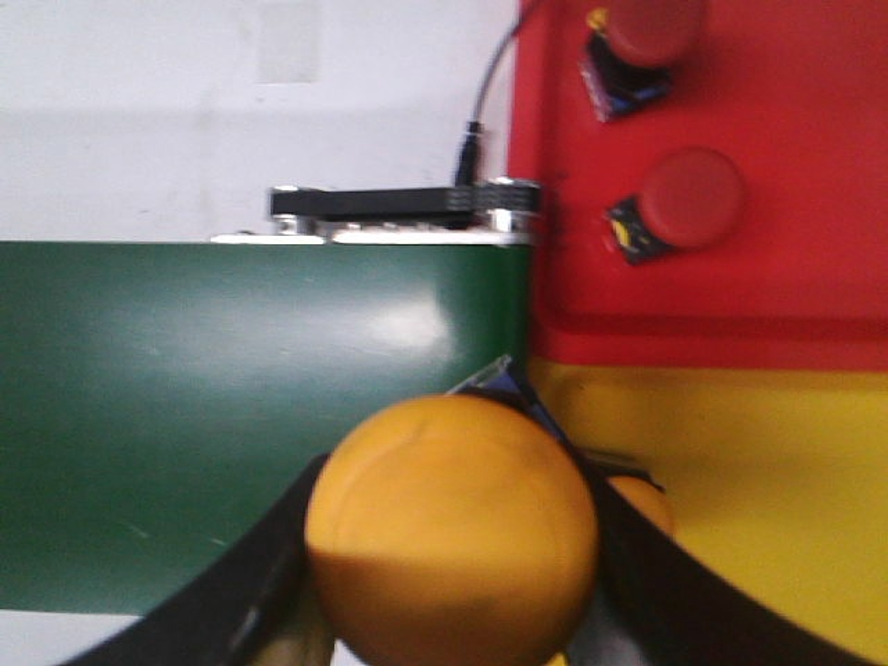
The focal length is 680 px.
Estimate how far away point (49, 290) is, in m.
0.276
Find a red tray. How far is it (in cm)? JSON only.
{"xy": [791, 297], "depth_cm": 32.0}
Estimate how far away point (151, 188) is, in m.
0.346
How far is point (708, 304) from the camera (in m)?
0.322
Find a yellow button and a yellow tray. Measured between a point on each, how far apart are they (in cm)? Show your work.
Yellow button: pixel (451, 541), depth ≈ 8.2 cm
Yellow tray: pixel (762, 487), depth ≈ 32.3 cm
Offset across the image ≈ 15.9 cm
Depth offset = 32.3 − 8.2 = 24.1 cm
Distance = √(offset across the image² + depth offset²) = √(15.9² + 24.1²) = 28.9 cm
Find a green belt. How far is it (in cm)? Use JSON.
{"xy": [210, 403], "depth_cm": 27.2}
